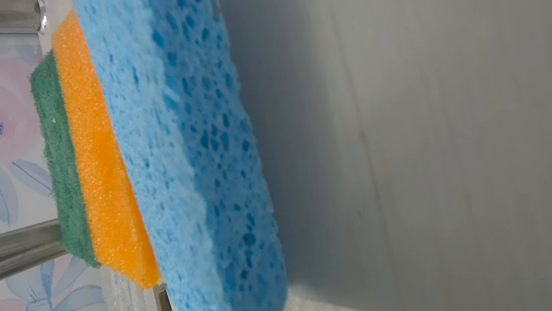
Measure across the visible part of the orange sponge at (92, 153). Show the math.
Physical span ~ 12.1 cm
Edge pixels: (55, 32), (132, 280)
Span in the image = sqrt((132 - 55)**2 + (280 - 32)**2) = 260 px
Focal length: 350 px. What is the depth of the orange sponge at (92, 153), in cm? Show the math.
Distance = focal length * physical span / span in the image = 350 * 12.1 / 260 = 16.3 cm
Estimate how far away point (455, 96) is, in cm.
6.6
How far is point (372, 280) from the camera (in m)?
0.086
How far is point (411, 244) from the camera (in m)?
0.077
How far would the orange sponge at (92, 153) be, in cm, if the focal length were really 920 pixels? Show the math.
Distance = focal length * physical span / span in the image = 920 * 12.1 / 260 = 42.8 cm
